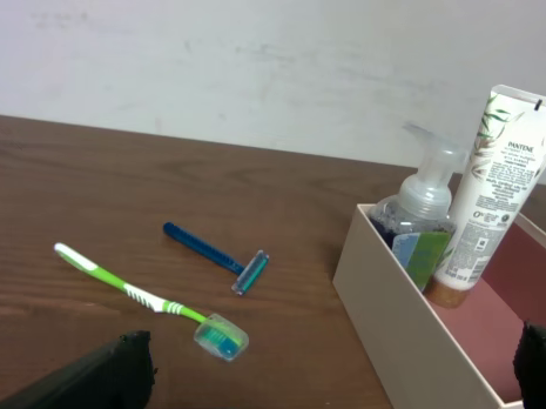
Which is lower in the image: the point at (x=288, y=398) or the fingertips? the point at (x=288, y=398)
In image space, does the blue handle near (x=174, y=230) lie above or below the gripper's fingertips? above
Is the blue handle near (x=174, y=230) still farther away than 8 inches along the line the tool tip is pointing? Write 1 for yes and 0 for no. 1
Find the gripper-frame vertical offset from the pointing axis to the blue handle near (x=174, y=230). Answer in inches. 4.4 inches down
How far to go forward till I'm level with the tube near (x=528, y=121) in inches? 9.0 inches
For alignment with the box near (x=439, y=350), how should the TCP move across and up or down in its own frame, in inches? 2.7 inches to the right, 4.0 inches down
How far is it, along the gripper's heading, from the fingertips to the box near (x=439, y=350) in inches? 3.8 inches
